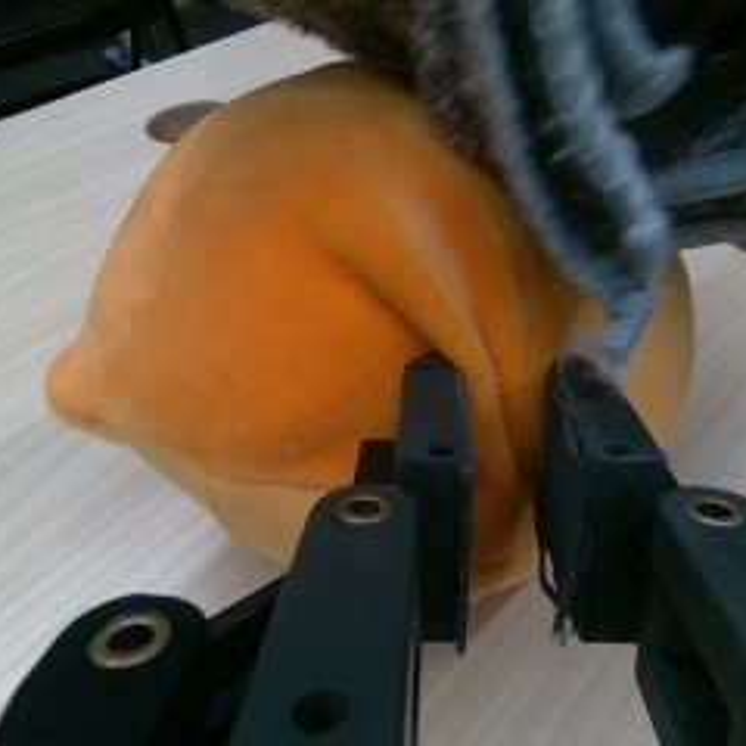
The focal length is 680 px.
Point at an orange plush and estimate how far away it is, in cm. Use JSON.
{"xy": [324, 253], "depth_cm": 9.7}
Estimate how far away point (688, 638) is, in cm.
6.9
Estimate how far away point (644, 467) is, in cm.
7.5
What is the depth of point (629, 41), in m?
0.09
